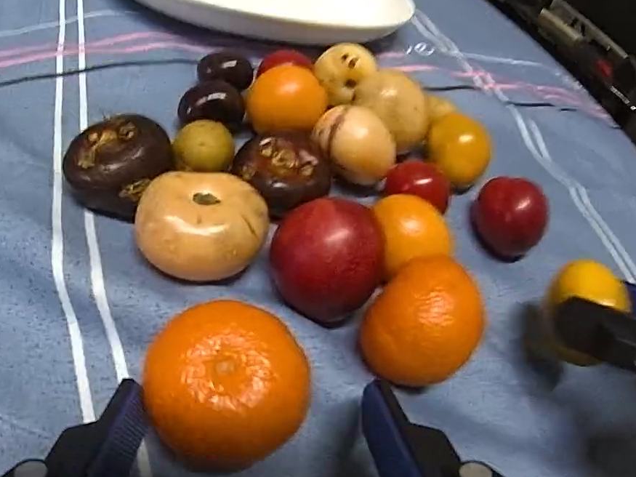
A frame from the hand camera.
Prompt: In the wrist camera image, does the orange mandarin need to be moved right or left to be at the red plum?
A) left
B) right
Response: B)

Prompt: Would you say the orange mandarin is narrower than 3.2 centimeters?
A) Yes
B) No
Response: B)

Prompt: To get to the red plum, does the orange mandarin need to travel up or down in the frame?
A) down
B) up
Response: B)

